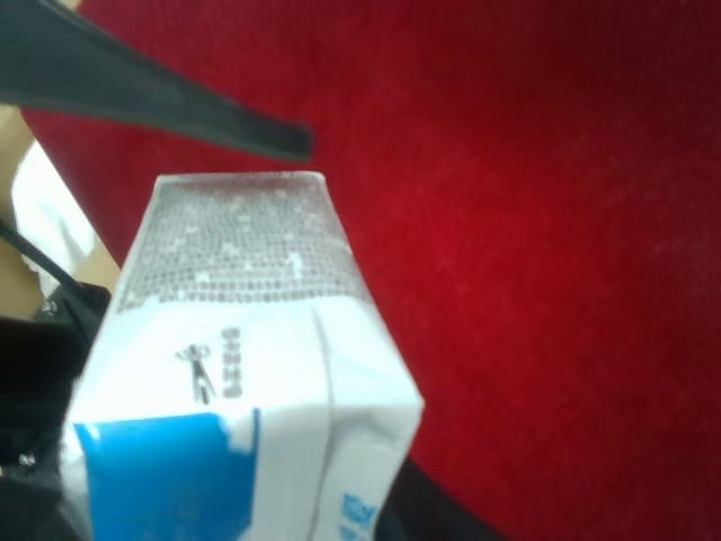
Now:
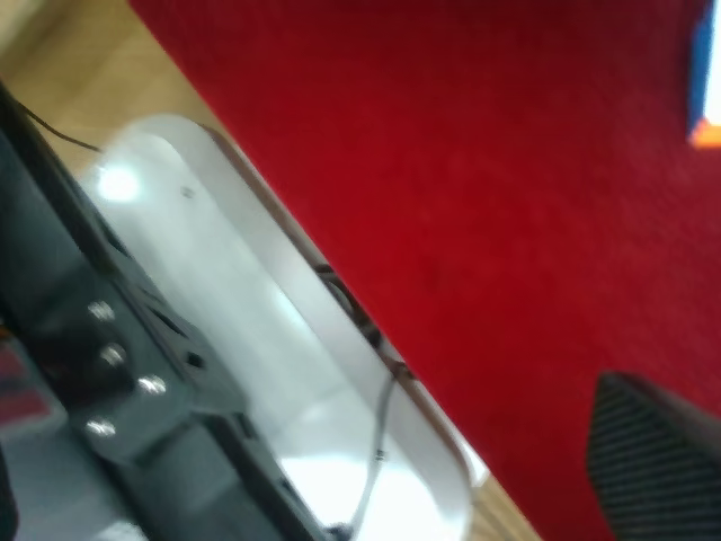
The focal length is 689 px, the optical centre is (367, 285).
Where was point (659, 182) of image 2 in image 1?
out of view
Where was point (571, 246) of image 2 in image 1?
out of view
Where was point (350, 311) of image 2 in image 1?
out of view
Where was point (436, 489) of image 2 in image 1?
out of view
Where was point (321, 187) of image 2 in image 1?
out of view
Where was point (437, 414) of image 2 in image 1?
out of view
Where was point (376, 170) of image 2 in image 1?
out of view
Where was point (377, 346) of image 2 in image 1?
out of view
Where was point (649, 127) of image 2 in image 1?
out of view
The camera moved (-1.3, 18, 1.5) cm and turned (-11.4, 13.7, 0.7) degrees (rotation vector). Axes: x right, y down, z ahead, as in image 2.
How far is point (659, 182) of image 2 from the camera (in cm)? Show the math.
Same point in image 1: out of view, so can't triangulate
Depth ≈ 35.1 cm
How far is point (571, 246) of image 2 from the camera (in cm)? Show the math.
Same point in image 1: out of view, so can't triangulate
Depth ≈ 36.6 cm
